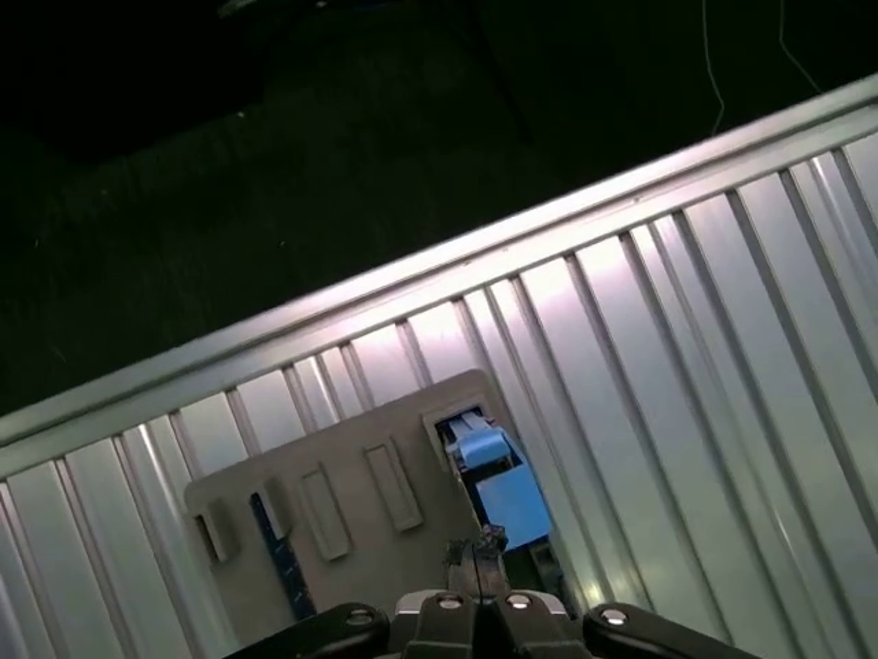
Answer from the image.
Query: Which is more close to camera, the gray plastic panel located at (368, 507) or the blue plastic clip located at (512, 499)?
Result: the blue plastic clip
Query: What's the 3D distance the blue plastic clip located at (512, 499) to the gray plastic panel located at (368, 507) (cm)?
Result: approx. 16.7 centimeters
